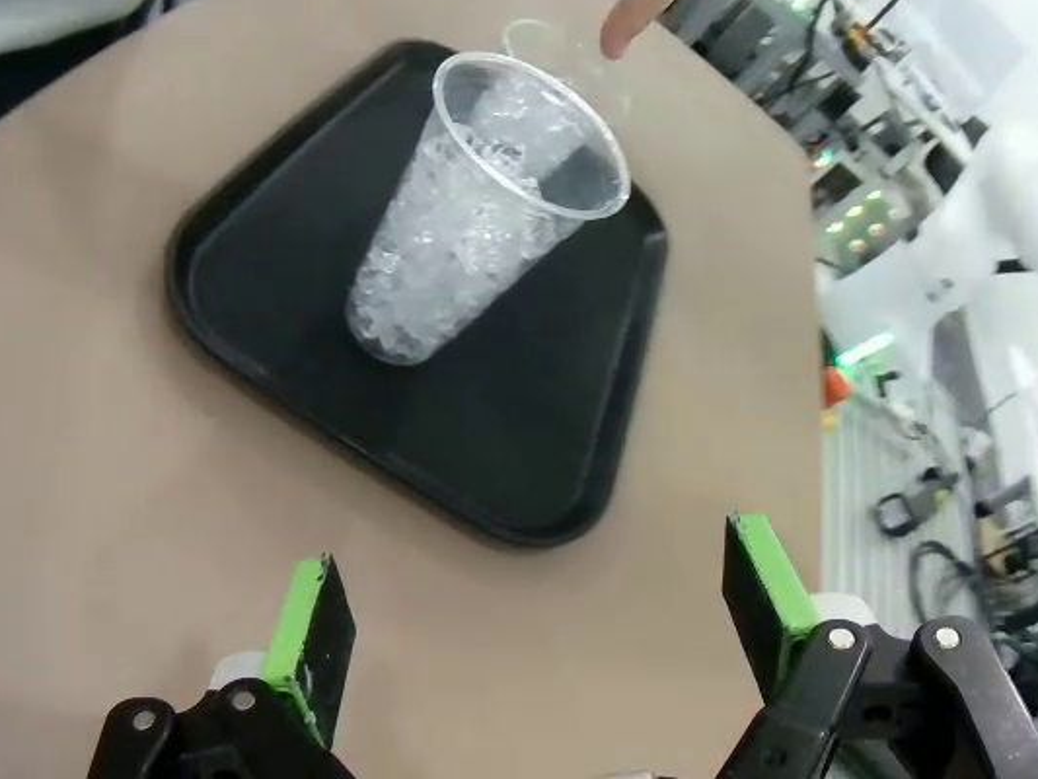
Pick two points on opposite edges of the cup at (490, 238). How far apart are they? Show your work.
Actual size ≈ 13.4 cm
Edge pixels: (451, 339), (554, 78)
Apparent size = √((554 - 451)² + (339 - 78)²) = 281 px
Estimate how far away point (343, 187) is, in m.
0.40
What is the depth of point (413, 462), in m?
0.34
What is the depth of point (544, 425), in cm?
39.7
